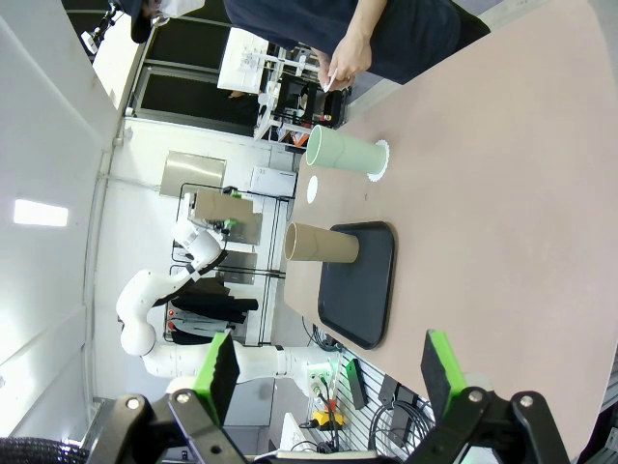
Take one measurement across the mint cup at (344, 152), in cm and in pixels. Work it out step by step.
Real size ≈ 17.9 cm
Endpoints: (308, 143), (388, 163)
Size in the image = √((388 − 308)² + (163 − 143)²) = 82 px
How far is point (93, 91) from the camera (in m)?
2.94
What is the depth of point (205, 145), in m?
4.44
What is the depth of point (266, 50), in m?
3.09
